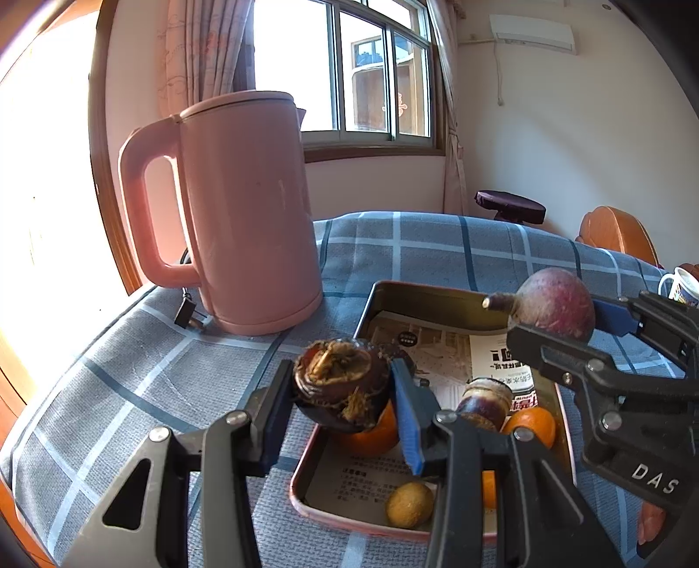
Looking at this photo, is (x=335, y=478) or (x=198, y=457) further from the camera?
(x=335, y=478)

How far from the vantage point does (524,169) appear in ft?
5.869

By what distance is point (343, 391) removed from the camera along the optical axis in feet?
0.314

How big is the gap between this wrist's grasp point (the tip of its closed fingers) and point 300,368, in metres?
0.030

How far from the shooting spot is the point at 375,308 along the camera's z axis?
255 mm

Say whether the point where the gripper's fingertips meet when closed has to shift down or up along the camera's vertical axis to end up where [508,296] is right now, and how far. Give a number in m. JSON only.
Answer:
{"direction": "up", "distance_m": 0.036}

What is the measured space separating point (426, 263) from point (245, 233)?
241 mm

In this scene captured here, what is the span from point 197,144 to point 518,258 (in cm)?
42.3

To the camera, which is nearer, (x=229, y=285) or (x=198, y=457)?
(x=198, y=457)

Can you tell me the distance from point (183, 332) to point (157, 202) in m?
0.718

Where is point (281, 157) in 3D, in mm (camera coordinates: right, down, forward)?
(-54, -125, 209)

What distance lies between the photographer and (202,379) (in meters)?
0.211

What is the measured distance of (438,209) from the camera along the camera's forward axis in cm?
221.0

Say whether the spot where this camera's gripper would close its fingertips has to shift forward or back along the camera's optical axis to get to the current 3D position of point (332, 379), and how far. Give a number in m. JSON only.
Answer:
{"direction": "back", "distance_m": 0.032}

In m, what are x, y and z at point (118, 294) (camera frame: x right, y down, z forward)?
(-0.824, -0.016, 0.731)

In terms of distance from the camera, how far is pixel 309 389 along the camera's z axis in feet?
0.322

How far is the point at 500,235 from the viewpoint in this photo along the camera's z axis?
34.9 centimetres

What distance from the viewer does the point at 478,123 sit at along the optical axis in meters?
1.849

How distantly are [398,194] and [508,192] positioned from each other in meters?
1.246

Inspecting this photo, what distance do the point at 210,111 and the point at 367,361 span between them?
0.212 meters

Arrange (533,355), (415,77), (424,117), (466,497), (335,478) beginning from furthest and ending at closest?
(424,117), (415,77), (335,478), (533,355), (466,497)

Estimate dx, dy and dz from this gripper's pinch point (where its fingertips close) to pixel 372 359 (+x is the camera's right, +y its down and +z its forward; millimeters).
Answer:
(13, -10, -25)

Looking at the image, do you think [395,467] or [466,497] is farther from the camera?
[395,467]

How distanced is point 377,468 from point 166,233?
3.117 ft

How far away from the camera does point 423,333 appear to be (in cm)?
24.7

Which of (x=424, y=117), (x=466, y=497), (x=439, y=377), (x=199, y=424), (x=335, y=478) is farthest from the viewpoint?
(x=424, y=117)

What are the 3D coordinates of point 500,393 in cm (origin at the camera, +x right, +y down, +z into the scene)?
(10.2, 6.1, 14.4)
